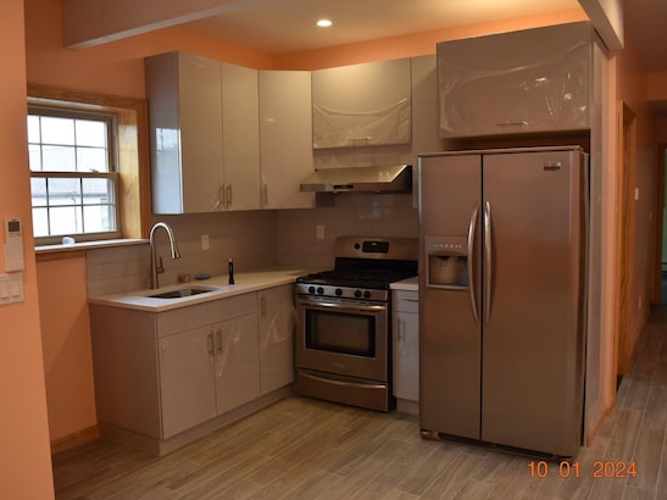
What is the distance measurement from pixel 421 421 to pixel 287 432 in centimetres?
84

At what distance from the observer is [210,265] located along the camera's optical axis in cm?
461

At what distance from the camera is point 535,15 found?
4128 millimetres

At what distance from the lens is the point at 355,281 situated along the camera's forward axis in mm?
4274

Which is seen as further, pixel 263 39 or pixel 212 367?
pixel 263 39

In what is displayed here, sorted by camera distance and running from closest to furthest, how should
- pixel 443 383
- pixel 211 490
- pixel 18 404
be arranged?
pixel 18 404, pixel 211 490, pixel 443 383

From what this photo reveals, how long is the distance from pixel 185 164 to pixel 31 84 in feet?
3.23

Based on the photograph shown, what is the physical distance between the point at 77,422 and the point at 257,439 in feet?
3.62

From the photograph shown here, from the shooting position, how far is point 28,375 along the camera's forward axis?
243 cm

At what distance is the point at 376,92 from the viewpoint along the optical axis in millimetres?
4345

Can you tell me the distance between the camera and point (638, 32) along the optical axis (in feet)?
14.7

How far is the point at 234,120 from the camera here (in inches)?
170

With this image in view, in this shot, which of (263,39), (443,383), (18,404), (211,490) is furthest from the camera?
(263,39)

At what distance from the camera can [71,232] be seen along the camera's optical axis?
377cm

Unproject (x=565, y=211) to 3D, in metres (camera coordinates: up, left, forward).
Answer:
(0.20, -1.22, 3.27)

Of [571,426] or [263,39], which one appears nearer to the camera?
[571,426]

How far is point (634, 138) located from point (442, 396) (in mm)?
3015

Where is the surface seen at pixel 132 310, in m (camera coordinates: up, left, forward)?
(-0.35, 1.16, 3.52)

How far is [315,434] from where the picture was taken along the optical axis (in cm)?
385

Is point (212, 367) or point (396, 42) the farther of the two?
point (396, 42)

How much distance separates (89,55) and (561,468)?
358 cm

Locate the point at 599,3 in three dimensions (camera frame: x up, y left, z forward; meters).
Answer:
(1.13, -1.21, 2.84)

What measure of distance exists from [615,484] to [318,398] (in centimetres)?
200
